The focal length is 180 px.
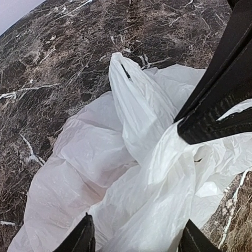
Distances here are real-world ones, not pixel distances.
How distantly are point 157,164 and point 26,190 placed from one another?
9.05 inches

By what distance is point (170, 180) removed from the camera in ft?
0.282

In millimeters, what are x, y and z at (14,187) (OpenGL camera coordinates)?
(-173, -95, -231)

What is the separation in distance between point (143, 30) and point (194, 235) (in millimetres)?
347

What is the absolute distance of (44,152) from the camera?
0.248m

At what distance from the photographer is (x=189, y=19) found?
0.332m

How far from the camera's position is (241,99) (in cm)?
6.5

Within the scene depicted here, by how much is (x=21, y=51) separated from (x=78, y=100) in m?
0.197

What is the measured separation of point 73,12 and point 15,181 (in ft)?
1.215

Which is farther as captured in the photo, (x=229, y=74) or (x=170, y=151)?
(x=170, y=151)

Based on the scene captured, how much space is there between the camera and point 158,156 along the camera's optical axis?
0.292 ft

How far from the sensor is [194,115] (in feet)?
0.268

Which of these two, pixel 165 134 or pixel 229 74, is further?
pixel 165 134

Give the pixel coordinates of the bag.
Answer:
[125, 174]

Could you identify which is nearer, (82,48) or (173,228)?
(173,228)

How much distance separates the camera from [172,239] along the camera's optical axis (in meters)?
0.072

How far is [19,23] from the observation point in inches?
14.07

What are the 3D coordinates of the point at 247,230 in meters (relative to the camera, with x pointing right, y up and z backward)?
(0.180, -0.157, -0.195)
